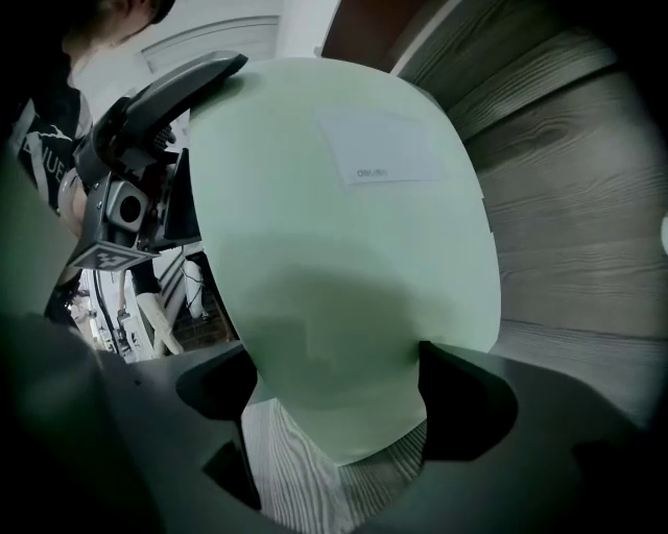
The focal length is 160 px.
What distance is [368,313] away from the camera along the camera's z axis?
0.249 ft

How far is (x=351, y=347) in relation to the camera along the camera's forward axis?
7.3 centimetres

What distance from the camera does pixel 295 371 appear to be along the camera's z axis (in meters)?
0.067

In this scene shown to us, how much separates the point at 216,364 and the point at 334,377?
2.15 inches

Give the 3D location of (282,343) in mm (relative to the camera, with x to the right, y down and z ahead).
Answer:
(-24, 35, 66)

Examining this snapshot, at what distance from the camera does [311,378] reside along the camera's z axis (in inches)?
2.71

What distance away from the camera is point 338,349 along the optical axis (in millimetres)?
72

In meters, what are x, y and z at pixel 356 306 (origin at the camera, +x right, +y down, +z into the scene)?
(0.010, 0.019, 0.074)

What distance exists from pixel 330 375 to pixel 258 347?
0.125ft

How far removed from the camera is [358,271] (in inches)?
2.92

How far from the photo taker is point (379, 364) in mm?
76

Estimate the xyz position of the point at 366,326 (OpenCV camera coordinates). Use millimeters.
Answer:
(16, 30, 75)

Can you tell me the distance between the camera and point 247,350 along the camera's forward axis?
0.207 ft

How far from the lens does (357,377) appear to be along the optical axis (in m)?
0.073
